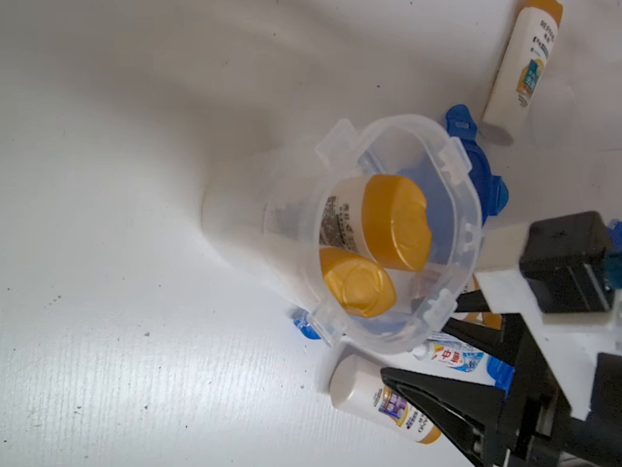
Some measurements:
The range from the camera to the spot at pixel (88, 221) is 0.214 m.
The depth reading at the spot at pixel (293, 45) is 0.273 m.
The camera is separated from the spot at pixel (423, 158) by 0.173 m.
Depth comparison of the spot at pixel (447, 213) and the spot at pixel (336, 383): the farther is the spot at pixel (336, 383).
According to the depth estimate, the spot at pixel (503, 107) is 0.379 m from the camera.
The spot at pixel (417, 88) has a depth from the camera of 0.333 m.
